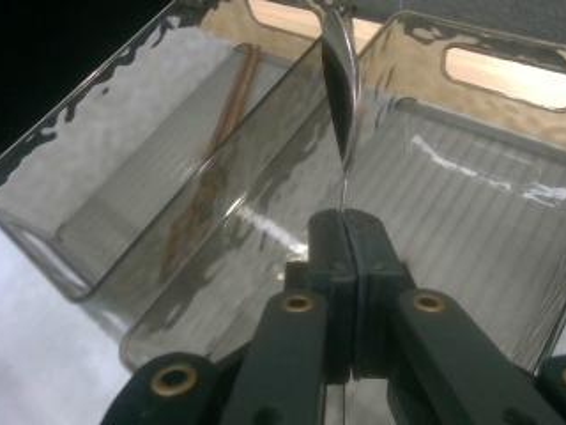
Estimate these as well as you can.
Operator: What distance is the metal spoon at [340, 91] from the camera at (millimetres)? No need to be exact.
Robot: 103 millimetres
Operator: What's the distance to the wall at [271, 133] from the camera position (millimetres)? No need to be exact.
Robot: 256 millimetres
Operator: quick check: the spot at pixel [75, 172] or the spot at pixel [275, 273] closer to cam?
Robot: the spot at pixel [275, 273]
